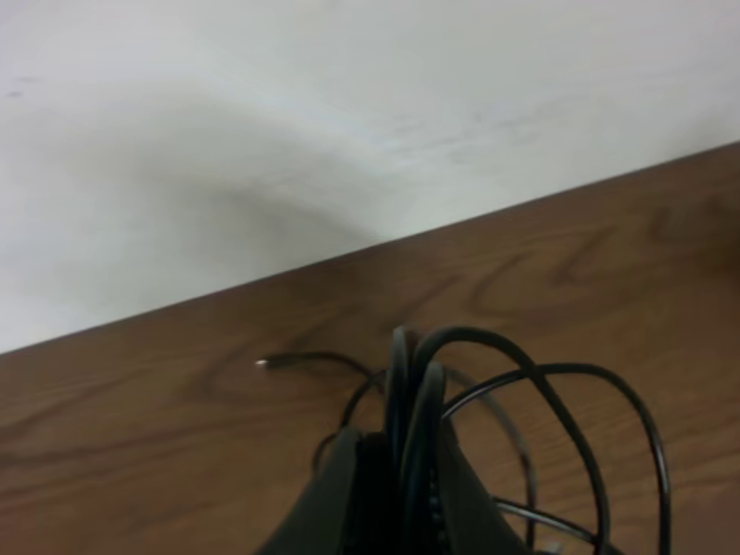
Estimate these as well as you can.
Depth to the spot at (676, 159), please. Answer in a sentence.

The camera sees the spot at (676, 159) at a depth of 629 mm.

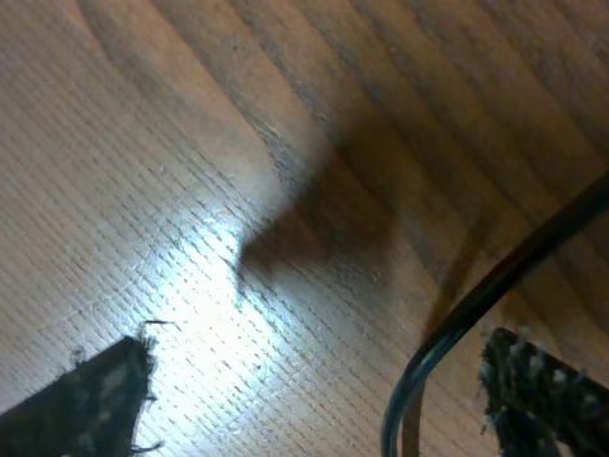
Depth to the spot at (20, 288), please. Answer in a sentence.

The camera sees the spot at (20, 288) at a depth of 143 mm.

